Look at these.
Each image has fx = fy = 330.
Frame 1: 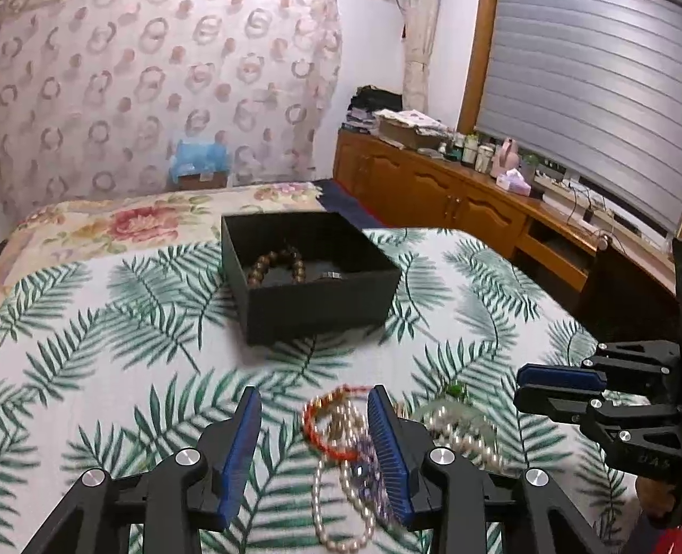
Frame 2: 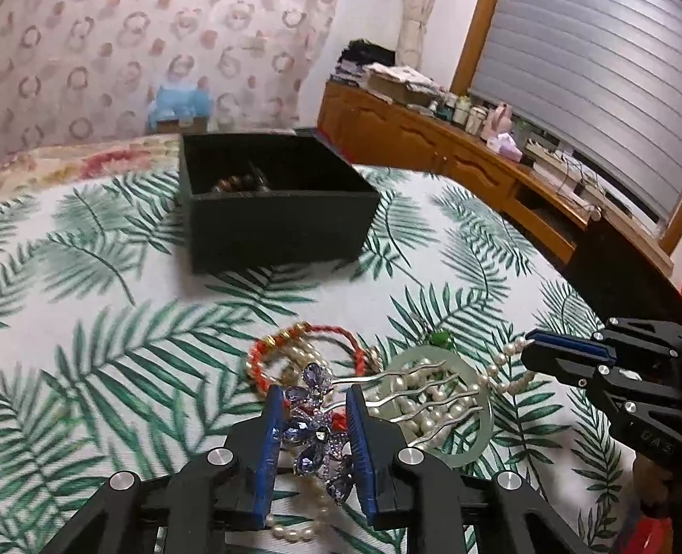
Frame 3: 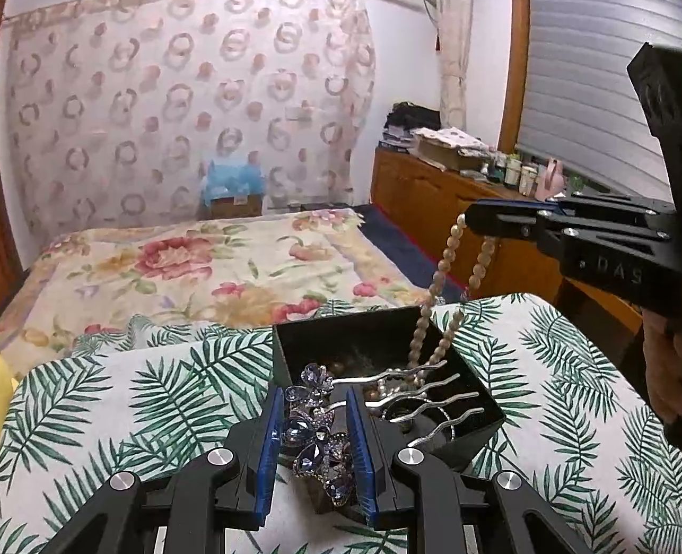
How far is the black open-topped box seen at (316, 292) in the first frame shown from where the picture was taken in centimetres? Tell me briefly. Roughly 23.4 centimetres from the viewpoint.
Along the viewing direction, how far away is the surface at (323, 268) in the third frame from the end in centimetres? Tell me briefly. Around 35.1 centimetres.
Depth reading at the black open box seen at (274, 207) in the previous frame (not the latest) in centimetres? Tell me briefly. Maybe 18.7 centimetres.
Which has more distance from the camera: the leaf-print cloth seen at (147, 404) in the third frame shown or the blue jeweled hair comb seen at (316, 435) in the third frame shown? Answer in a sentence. The leaf-print cloth is farther.
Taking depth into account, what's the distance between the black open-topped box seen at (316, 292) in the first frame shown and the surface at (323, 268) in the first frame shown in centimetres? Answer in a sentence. I'd say 11.9 centimetres.
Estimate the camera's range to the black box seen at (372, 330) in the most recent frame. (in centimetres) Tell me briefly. About 26.4 centimetres.
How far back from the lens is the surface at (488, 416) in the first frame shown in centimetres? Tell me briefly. Approximately 21.8 centimetres.
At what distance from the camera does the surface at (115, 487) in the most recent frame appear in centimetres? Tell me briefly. Roughly 5.2 centimetres.
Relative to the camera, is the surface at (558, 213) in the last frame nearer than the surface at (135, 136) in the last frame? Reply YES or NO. YES
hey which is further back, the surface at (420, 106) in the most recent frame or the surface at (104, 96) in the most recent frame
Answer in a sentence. The surface at (420, 106) in the most recent frame, it's more distant.
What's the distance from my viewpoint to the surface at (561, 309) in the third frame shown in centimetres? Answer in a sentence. That's 118.5 centimetres.
